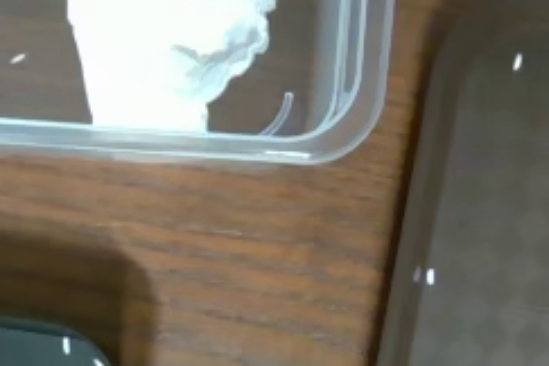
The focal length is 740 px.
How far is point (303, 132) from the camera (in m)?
0.28
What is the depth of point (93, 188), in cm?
27.0
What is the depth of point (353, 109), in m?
0.28
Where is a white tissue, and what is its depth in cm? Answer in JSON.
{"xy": [170, 3], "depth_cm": 24.6}
